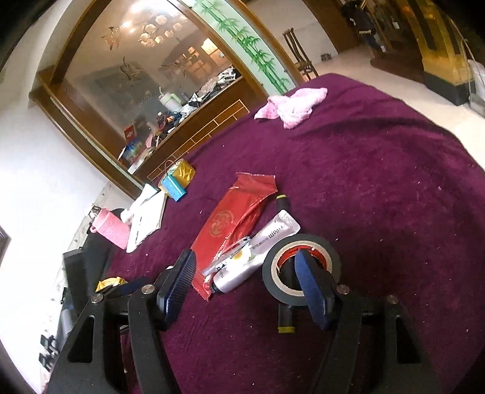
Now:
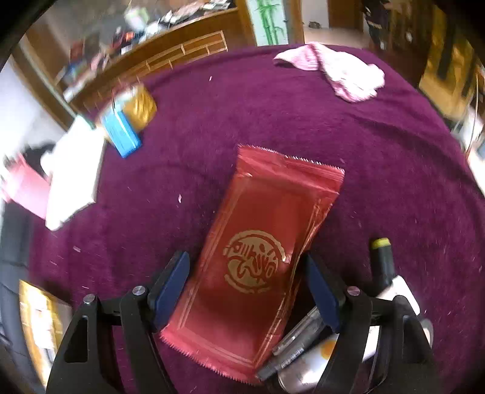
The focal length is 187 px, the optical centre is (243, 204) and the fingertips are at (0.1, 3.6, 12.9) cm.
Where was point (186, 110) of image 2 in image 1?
[210, 168]
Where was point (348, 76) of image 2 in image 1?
[294, 110]
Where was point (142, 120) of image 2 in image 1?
[186, 179]
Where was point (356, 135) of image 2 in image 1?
[289, 148]
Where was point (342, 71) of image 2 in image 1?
[293, 108]
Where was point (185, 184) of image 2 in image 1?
[204, 204]
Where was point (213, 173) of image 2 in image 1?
[216, 196]
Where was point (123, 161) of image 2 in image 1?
[176, 203]
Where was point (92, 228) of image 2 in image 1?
[157, 241]
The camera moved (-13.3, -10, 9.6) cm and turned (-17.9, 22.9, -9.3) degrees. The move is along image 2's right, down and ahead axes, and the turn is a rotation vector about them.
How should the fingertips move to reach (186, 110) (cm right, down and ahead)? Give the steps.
Same point in image 1: (210, 168)
Lens distortion: too large to triangulate
Estimated depth: about 23.5 cm
Right of the camera: about -8.2 cm
Down from the camera: about -13.6 cm
From the fingertips = (right, down, depth) - fingertips = (-8.2, -13.6, 23.5) - (0.1, 3.6, 12.9) = (-8.3, -17.2, 10.6) cm
Between the fingers? no
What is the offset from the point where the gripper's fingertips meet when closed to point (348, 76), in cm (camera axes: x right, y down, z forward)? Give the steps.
Same point in image 1: (294, 110)
Lens distortion: too large to triangulate
Estimated depth: about 17.3 cm
Right of the camera: about 13.9 cm
Down from the camera: about -17.0 cm
From the fingertips = (right, down, depth) - fingertips = (13.9, -17.0, 17.3) - (0.1, 3.6, 12.9) = (13.8, -20.6, 4.4) cm
Between the fingers? no
